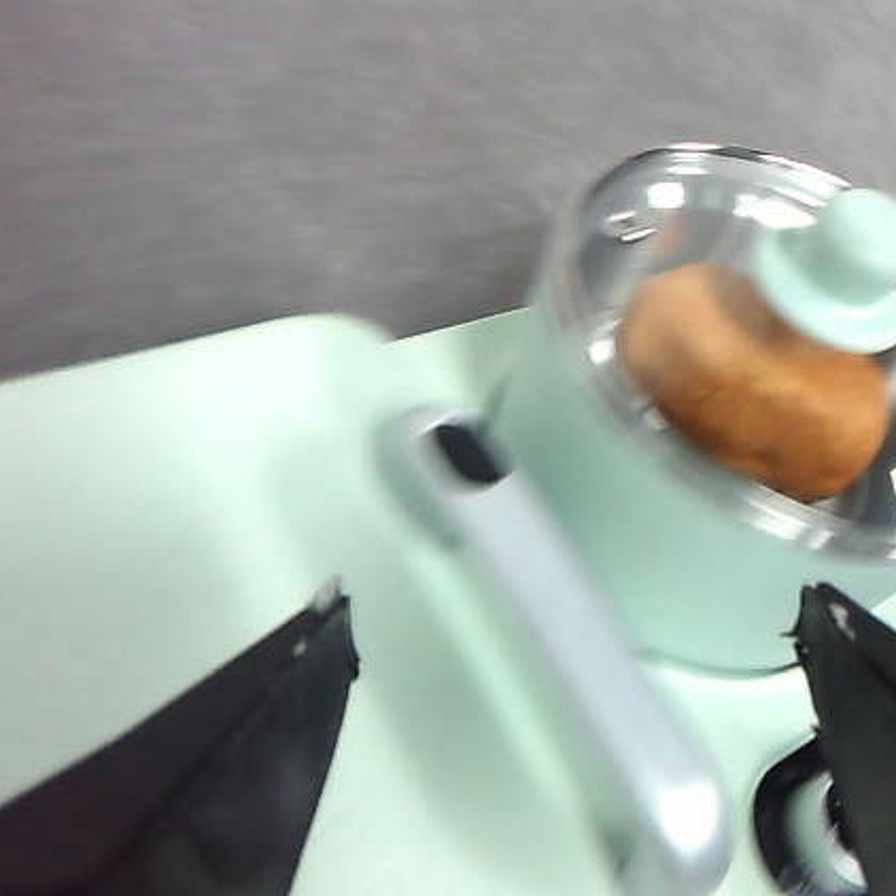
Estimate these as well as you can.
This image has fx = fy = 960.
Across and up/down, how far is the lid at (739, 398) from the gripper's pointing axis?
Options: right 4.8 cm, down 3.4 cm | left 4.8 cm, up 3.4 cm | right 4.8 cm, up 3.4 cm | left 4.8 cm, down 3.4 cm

right 4.8 cm, down 3.4 cm

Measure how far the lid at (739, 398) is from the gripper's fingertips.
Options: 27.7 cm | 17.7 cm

17.7 cm

